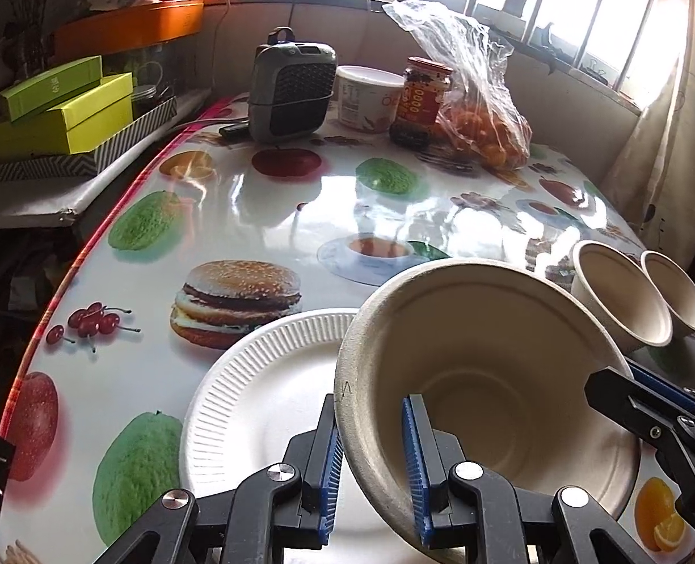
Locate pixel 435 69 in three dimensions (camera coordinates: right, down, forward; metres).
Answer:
(0.112, -0.291, 0.398)

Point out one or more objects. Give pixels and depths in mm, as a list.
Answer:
- bowl (486,367): 159 mm
- tabletop (270,208): 323 mm
- ridged plate (259,407): 182 mm

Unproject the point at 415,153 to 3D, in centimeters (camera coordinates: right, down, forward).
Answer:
(9.4, -18.5, 47.1)

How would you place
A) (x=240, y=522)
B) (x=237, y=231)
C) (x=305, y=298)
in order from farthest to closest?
(x=237, y=231), (x=305, y=298), (x=240, y=522)

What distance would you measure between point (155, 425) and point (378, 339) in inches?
5.65

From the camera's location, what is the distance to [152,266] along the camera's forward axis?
25.2 cm

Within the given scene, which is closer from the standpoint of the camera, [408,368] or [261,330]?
[408,368]

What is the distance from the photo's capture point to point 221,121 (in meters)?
0.47

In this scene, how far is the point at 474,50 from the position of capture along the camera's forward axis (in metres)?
0.46

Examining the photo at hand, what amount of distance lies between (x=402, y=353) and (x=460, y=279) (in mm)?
43

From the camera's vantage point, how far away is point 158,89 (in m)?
0.51

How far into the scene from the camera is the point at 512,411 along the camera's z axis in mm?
152

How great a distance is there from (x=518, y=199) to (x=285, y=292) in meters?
0.36

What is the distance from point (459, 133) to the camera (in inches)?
19.15

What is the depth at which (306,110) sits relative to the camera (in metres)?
0.41

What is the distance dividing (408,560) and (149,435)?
0.15 m

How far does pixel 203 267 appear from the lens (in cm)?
25.8

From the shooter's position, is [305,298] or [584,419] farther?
[305,298]
